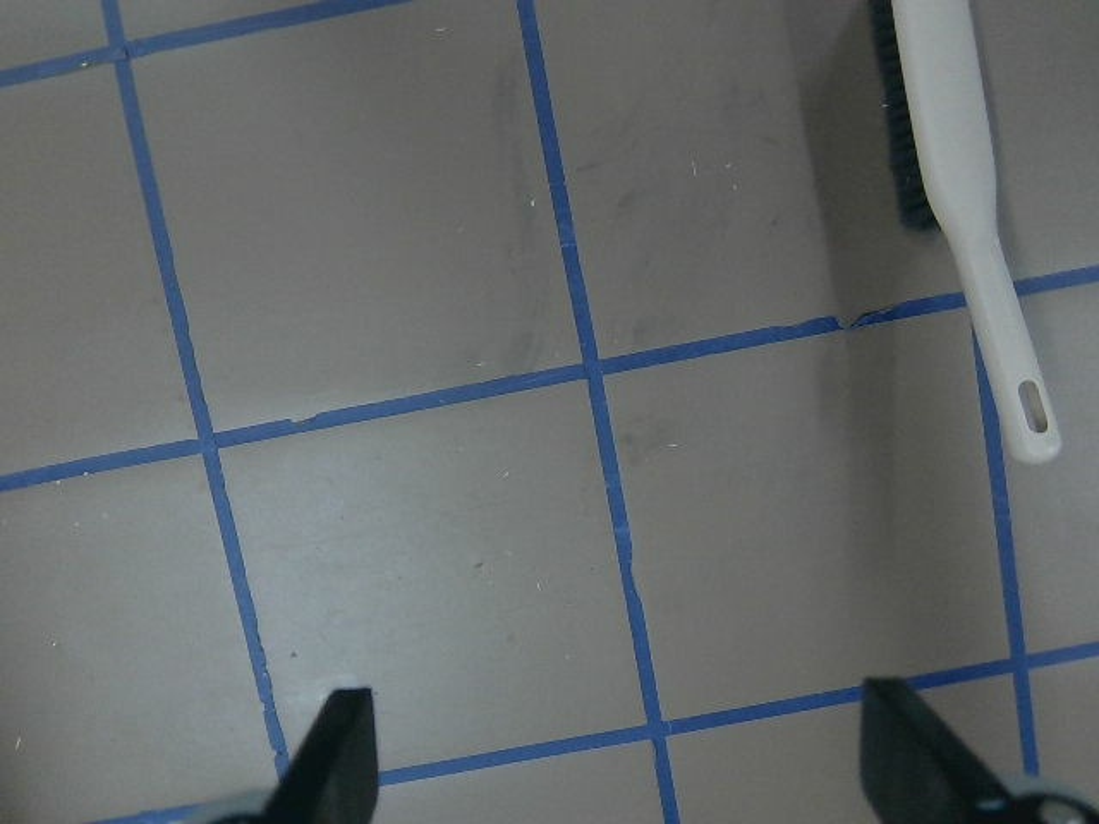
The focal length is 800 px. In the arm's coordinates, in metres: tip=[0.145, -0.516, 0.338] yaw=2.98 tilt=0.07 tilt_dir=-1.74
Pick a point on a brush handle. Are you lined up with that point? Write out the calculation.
Brush handle: pixel (1027, 424)
Spot straight below the gripper: (577, 487)
Error right in the image ≈ 0.231 m
Error up in the image ≈ 0.039 m
Image right, in the arm's axes = (cos(yaw), sin(yaw)) = (cos(2.98), sin(2.98)) = (-0.987, 0.161)
Image up, in the arm's axes = (-sin(yaw), cos(yaw)) = (-0.161, -0.987)
Move = error right * image right + error up * image up = 0.231 * (-0.987, 0.161) + 0.039 * (-0.161, -0.987) = (-0.234, -0.001) m
Target = tip + move = (0.145, -0.516) + (-0.234, -0.001) = (-0.089, -0.517) m
Distance to move = sqrt((-0.234)^2 + (-0.001)^2) = 0.234 m
Lined up (within 0.02 m)? 0.234 >= 0.02, so no
